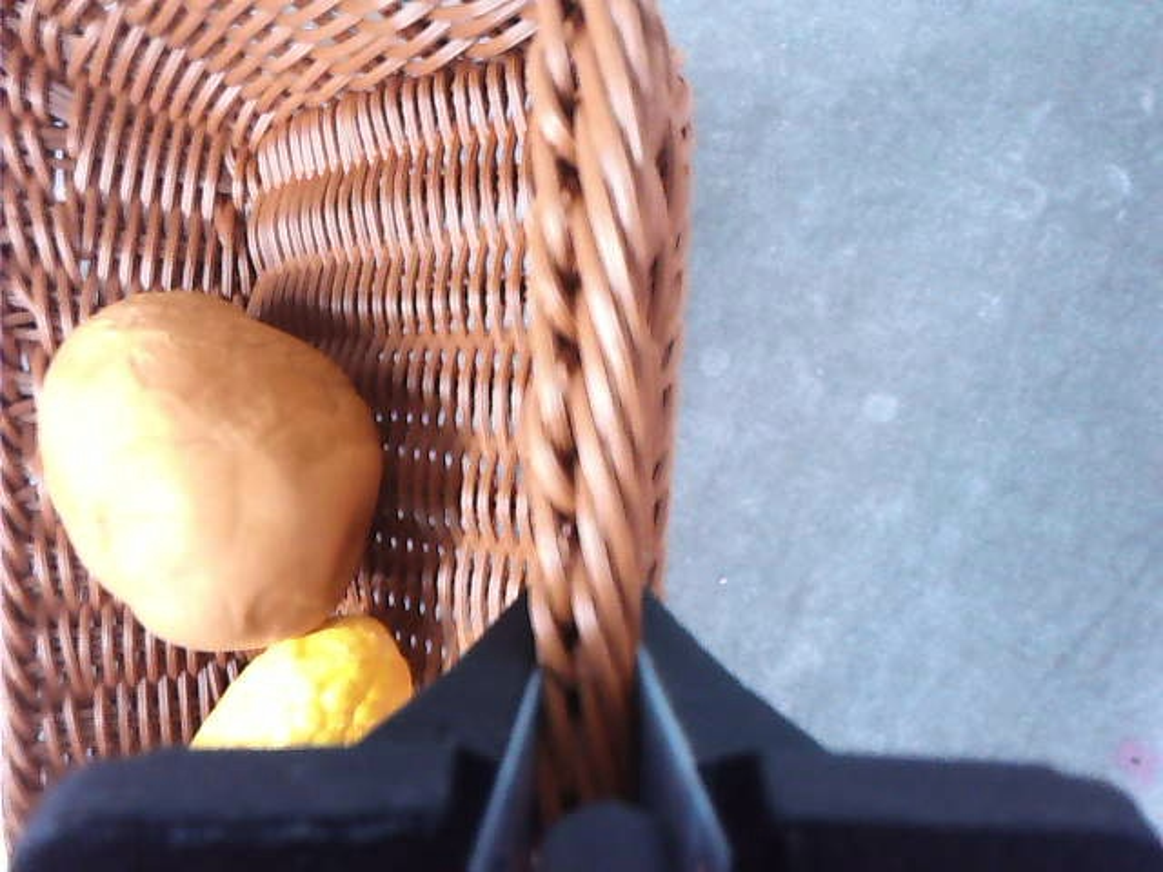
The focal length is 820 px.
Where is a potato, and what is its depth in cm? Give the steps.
Location: (211, 449)
Endpoints: (131, 607), (273, 329)
Apparent size = √((273 − 131)² + (607 − 329)²) = 312 px
Actual size ≈ 6.4 cm
Depth = focal length × actual size / apparent size = 820 × 6.4 / 312 = 16.8 cm
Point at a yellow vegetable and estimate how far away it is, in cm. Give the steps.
Location: (320, 689)
Endpoints: (192, 741), (402, 658)
Apparent size = √((402 − 192)² + (741 − 658)²) = 226 px
Actual size ≈ 4.8 cm
Depth = focal length × actual size / apparent size = 820 × 4.8 / 226 = 17.4 cm
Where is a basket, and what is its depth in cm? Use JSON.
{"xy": [429, 186], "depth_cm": 19.6}
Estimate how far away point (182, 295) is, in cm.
18.4
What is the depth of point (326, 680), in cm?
17.1
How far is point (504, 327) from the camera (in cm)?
18.3
